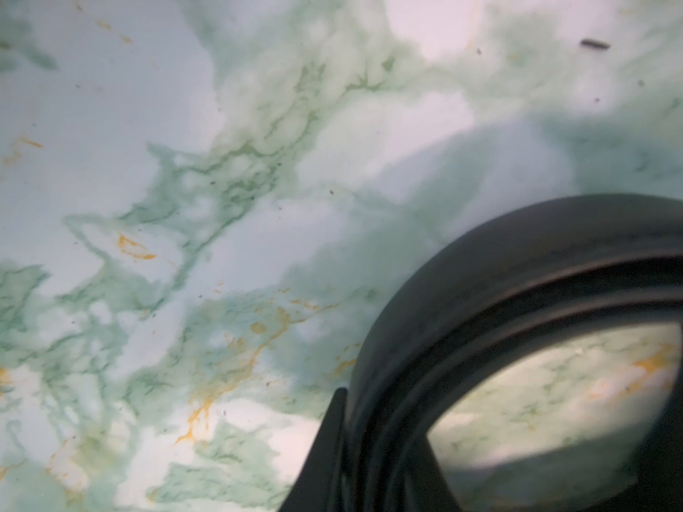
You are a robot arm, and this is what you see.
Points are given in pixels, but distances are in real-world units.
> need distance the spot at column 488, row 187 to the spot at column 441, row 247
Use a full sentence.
The 3D distance between the spot at column 488, row 187 and the spot at column 441, row 247 comes to 0.020m.
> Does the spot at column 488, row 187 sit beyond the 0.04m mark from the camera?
Yes
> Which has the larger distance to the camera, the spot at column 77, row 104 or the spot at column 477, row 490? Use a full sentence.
Between the spot at column 477, row 490 and the spot at column 77, row 104, the one that lies farther from the camera is the spot at column 477, row 490.
